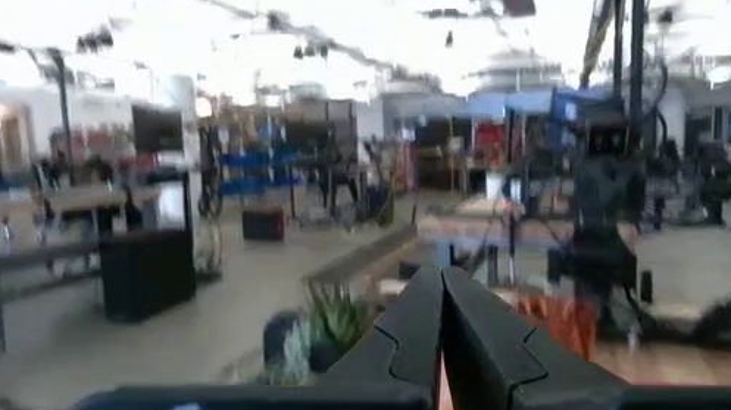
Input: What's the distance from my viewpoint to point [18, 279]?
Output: It's roughly 357.7 centimetres from the lens.
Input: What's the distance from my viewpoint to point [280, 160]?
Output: It's roughly 565.2 centimetres from the lens.
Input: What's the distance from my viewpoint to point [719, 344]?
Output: It's roughly 61.9 centimetres from the lens.
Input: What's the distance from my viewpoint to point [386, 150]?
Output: It's roughly 540.0 centimetres from the lens.
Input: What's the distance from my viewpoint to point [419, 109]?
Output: It's roughly 523.8 centimetres from the lens.
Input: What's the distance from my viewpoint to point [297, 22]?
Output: It's roughly 528.6 centimetres from the lens.
